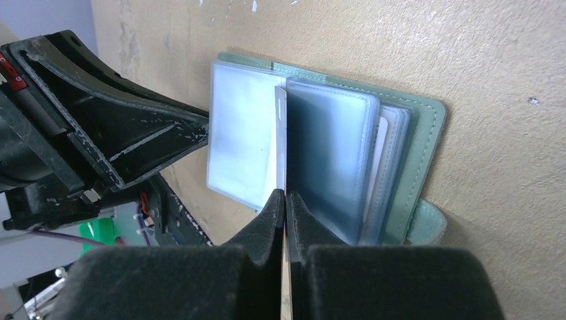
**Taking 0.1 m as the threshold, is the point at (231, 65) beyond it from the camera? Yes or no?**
yes

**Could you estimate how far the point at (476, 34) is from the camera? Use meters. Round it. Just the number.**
0.10

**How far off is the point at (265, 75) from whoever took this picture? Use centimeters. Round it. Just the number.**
17

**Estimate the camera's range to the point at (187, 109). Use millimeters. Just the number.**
212

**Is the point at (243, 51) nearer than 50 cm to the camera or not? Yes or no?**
yes

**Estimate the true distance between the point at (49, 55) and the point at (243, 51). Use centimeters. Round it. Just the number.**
11

